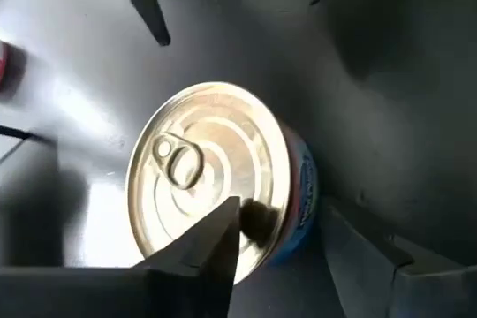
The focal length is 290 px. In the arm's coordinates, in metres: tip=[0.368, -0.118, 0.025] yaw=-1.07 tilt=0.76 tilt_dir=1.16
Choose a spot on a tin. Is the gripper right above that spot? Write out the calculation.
Tin: pixel (216, 177)
Spot straight below the gripper: (284, 212)
Gap right in the picture ≈ -0.021 m
Gap up in the picture ≈ 0.012 m
Picture right, in the arm's axes = (cos(yaw), sin(yaw)) = (cos(-1.07), sin(-1.07)) = (0.480, -0.877)
Picture up, in the arm's axes = (-sin(yaw), cos(yaw)) = (0.877, 0.480)
Move = gap right × picture right + gap up × picture up = -0.021 × (0.480, -0.877) + 0.012 × (0.877, 0.480) = (0.000, 0.024) m
Target = tip + move = (0.368, -0.118) + (0.000, 0.024) = (0.368, -0.094) m
Length of the move = √(0.000² + 0.024²) = 0.024 m
Lined up (within 0.02 m)? 0.024 ≥ 0.02, so no
